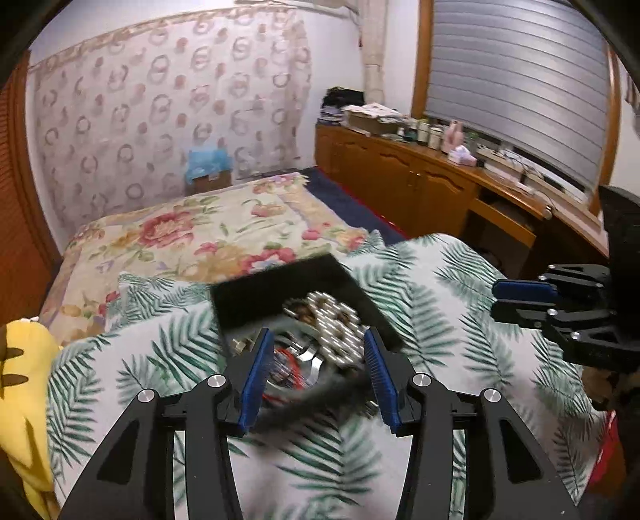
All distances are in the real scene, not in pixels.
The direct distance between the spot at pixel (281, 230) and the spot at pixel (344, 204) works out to 14.4in.
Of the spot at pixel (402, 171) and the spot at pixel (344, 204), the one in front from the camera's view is the spot at pixel (344, 204).
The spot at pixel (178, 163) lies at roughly 60.3in from the camera.
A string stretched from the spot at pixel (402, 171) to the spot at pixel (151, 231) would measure 56.0in.
